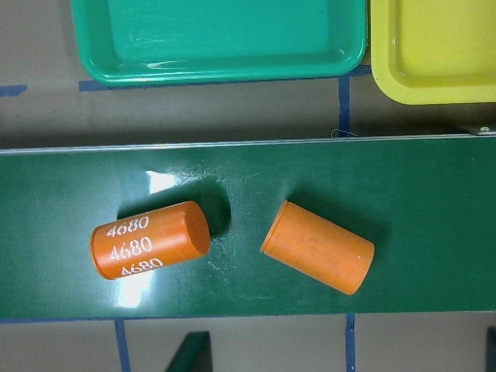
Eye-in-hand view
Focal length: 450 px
Operator: How far the fingers are from the orange plastic cylinder at pixel (162, 237)? Roughly is fine.
Robot: 23 cm
